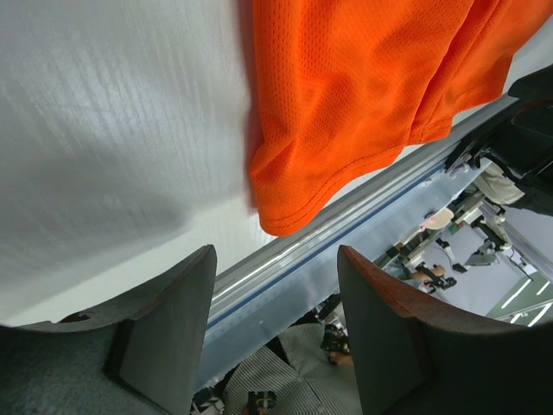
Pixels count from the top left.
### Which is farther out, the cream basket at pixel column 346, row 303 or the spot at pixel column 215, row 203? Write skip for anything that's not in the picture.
skip

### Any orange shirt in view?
Yes

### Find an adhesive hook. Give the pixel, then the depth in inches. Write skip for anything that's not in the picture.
skip

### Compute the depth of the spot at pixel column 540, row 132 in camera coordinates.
Roughly 8.8 inches

